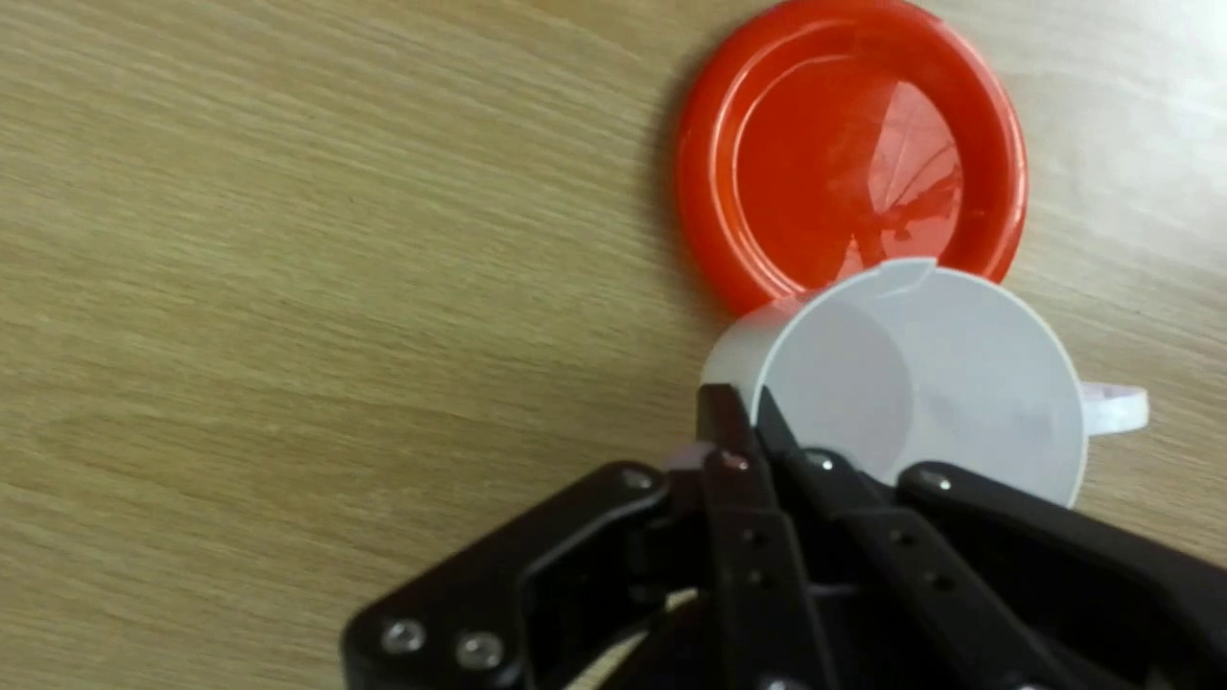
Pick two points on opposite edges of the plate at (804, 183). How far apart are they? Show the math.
Actual size ≈ 13.2 cm
Edges: (674, 170), (1019, 124)
Apparent size = √((1019 − 674)² + (170 − 124)²) = 348 px
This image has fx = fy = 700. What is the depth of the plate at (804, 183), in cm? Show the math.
Distance from the camera = focal length × actual size / apparent size = 700 × 13.2 / 348 = 26.6 cm
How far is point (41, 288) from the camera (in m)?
0.22
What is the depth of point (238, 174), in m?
0.23
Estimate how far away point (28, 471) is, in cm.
21.6
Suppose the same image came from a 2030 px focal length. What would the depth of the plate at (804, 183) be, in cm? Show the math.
Distance from the camera = focal length × actual size / apparent size = 2030 × 13.2 / 348 = 77.0 cm
